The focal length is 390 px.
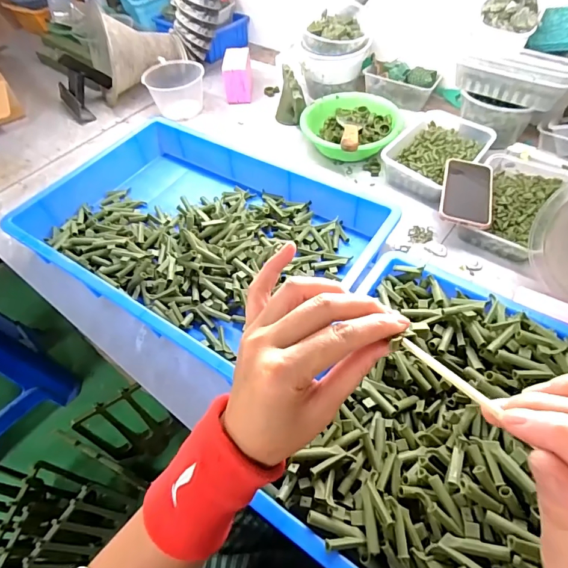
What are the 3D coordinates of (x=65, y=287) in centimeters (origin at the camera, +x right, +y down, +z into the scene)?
(-36.5, 0.6, 65.7)

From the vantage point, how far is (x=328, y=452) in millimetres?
403

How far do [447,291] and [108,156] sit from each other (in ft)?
2.160

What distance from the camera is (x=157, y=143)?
829mm

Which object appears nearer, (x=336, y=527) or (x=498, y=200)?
(x=336, y=527)

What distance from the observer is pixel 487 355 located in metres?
0.454

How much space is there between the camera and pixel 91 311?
2.051 ft

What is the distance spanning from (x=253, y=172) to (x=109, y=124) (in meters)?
0.449

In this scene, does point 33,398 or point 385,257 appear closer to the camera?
point 385,257

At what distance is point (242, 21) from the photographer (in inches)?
45.33

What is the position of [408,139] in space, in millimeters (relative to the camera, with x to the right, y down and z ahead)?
(247, -285, 778)

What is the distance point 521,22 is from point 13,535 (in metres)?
1.368

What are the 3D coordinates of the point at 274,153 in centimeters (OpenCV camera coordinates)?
(-2.2, -28.8, 86.5)

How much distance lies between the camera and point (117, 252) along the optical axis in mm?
636

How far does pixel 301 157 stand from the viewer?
849 mm

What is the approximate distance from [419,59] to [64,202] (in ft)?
2.818

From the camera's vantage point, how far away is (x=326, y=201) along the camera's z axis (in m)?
0.696

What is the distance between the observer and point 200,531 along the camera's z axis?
0.847 feet

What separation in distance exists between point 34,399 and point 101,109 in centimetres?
88.7

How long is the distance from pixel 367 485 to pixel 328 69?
2.813 ft

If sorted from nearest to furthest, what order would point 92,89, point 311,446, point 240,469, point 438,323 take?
1. point 240,469
2. point 311,446
3. point 438,323
4. point 92,89

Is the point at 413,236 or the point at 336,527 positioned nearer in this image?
the point at 336,527

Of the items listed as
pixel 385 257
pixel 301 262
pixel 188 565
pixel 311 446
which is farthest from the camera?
pixel 301 262
